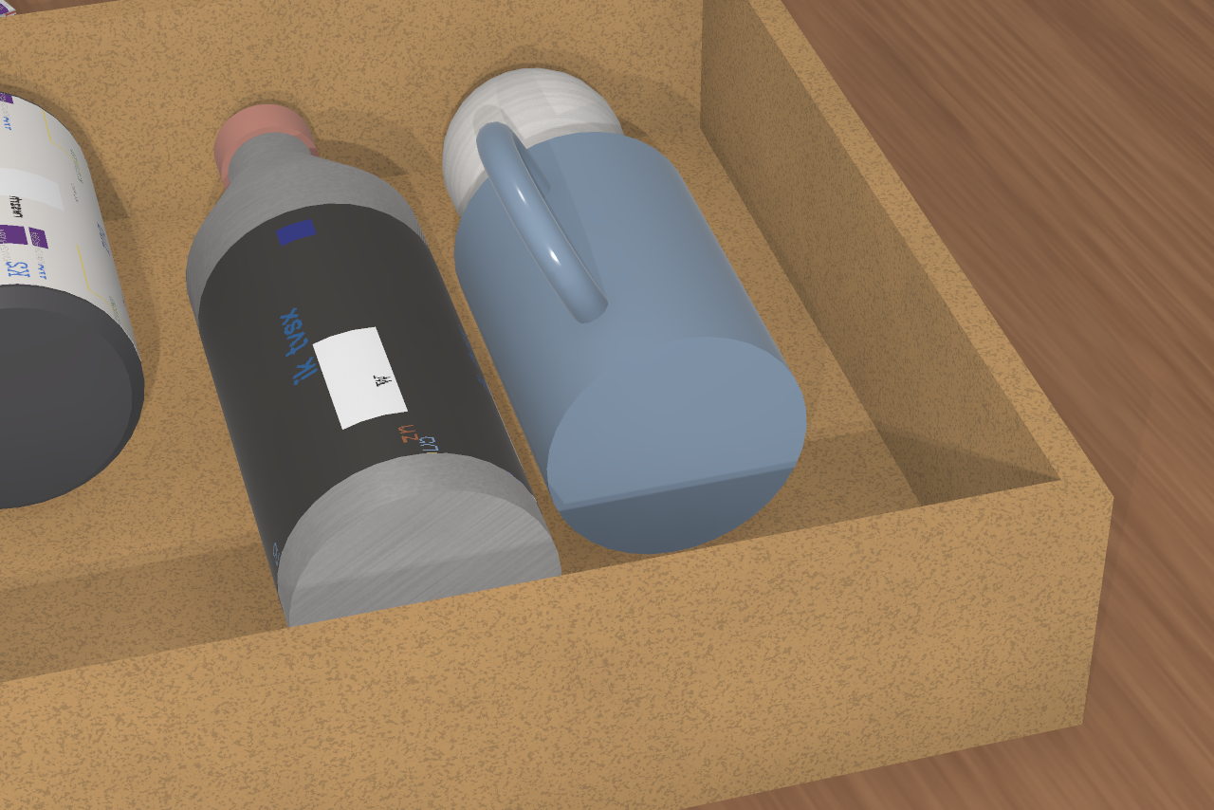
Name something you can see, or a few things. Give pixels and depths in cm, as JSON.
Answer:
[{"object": "mug", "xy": [625, 341], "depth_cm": 74.1}]

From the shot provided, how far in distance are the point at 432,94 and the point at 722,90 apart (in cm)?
9.2

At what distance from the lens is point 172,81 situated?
0.88 meters

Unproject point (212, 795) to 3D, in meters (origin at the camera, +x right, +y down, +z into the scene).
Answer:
(-0.090, 0.089, 0.663)

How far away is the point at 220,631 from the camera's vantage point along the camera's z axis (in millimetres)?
757

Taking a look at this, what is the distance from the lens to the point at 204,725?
0.65 m

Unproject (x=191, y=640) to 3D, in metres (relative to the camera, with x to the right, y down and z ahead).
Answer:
(-0.109, 0.062, 0.754)

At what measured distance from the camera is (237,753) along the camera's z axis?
657mm

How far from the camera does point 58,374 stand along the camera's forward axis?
76.9 cm

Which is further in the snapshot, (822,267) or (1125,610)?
(822,267)

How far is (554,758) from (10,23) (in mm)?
312

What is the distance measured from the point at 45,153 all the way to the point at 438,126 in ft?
0.49

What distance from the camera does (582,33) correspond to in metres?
0.92

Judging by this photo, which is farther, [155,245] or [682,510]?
[155,245]

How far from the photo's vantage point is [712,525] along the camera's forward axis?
2.560ft

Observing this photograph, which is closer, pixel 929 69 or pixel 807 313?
pixel 807 313

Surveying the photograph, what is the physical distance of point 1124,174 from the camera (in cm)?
93.4

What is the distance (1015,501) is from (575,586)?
0.356 feet
